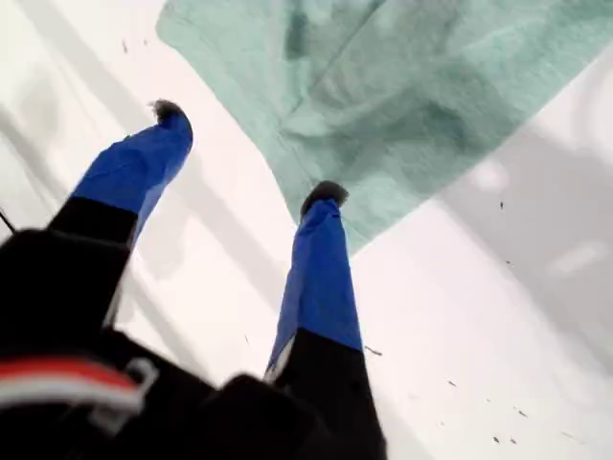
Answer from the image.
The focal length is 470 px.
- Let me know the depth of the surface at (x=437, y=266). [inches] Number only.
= 9.5
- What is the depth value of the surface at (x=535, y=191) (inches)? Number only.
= 7.8
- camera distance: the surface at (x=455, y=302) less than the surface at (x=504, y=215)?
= nope
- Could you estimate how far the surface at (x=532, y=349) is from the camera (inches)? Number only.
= 9.1
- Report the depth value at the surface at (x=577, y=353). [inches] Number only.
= 8.6
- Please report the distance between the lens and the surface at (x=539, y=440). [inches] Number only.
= 9.8
